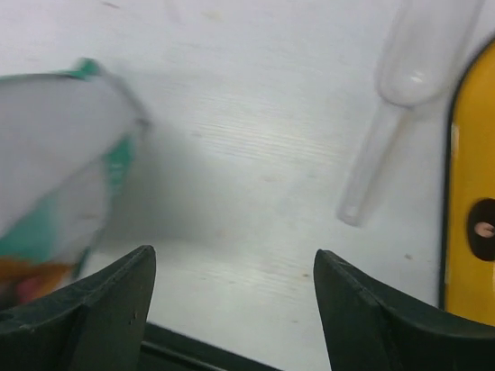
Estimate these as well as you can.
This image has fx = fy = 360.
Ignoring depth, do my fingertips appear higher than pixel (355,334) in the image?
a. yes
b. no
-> a.
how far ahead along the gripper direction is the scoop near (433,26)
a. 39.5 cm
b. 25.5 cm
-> b.
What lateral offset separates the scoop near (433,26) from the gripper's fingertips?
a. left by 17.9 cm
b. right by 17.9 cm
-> b.
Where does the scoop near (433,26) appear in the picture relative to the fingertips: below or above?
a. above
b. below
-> a.
